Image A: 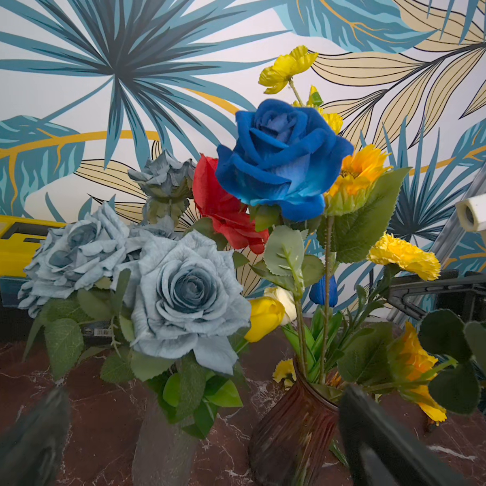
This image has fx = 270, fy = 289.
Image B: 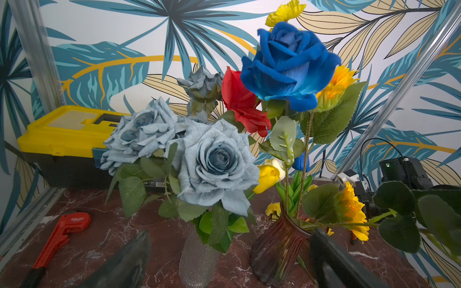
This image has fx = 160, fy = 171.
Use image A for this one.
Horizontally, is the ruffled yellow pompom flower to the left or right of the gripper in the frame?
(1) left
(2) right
2
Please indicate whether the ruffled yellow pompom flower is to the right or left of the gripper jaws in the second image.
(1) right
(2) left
1
